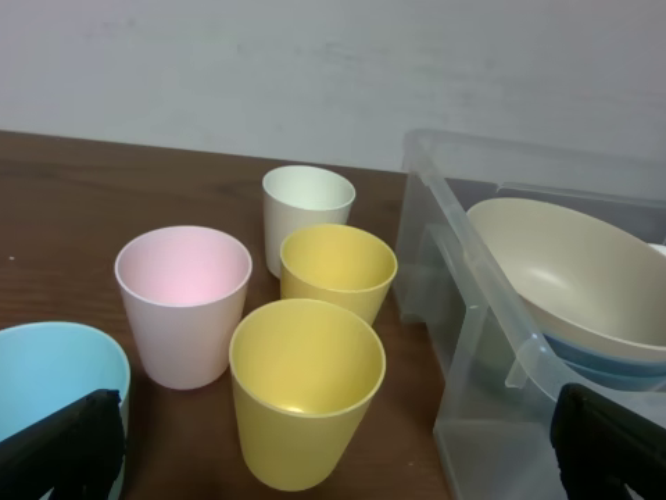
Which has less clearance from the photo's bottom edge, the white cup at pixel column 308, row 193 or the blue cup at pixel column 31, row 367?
the blue cup
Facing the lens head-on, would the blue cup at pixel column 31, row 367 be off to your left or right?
right
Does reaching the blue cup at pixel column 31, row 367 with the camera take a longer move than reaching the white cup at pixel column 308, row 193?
no
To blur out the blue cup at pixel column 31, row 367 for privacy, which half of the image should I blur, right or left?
left
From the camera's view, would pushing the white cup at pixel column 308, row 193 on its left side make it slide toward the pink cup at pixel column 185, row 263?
no
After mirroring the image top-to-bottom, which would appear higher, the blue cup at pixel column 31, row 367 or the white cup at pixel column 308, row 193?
the blue cup
